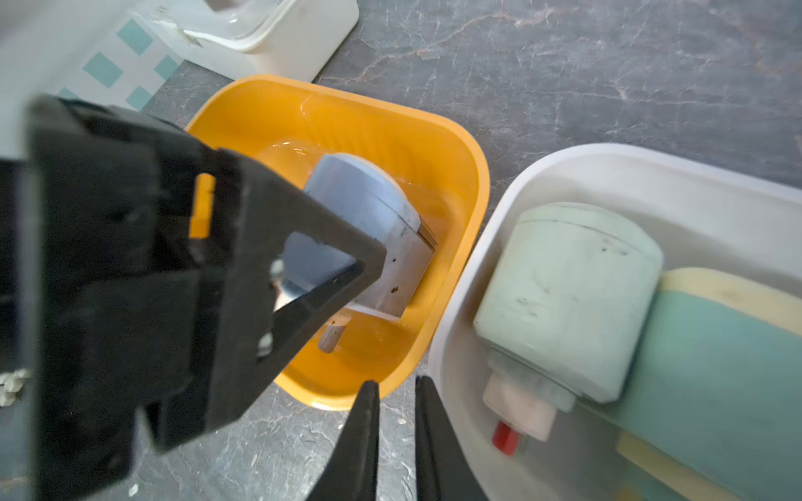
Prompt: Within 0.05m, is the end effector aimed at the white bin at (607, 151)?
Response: no

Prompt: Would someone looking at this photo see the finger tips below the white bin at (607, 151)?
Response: yes

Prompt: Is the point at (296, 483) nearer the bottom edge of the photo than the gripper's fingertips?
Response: yes

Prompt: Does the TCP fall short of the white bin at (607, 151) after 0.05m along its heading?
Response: yes

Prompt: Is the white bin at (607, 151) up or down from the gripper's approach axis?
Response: up

